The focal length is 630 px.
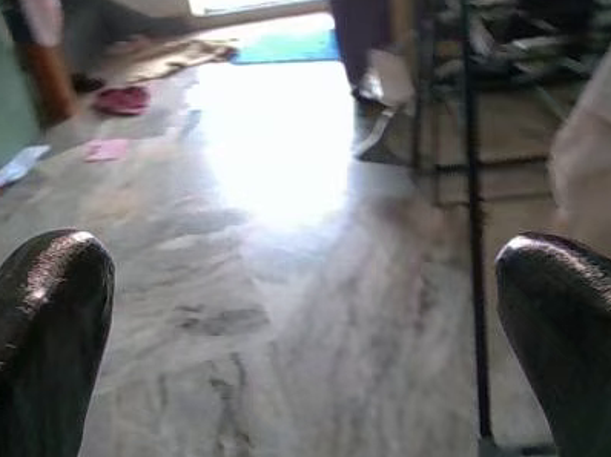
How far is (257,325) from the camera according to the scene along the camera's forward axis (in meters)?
1.208

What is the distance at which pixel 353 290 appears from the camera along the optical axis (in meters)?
1.258

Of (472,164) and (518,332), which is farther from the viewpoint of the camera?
(472,164)

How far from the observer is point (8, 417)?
6.2cm

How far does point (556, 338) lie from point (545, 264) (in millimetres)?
11

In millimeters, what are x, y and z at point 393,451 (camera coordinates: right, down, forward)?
(134, 341, 950)

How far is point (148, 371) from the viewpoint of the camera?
1142 mm

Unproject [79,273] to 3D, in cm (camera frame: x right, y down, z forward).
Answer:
(-3.1, 0.6, 8.3)

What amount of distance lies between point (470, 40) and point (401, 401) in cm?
57.8

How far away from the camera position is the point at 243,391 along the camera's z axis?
1079mm

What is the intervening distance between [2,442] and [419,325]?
1.135 m

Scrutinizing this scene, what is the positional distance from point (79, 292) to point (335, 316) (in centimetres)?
113.7

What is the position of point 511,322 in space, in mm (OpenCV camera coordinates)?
(33, 15, 100)

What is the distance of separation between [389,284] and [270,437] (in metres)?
0.413

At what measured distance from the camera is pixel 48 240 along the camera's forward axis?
8.8 centimetres

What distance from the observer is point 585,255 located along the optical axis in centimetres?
8.9

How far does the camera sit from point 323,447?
0.971 m

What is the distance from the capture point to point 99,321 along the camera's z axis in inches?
3.51
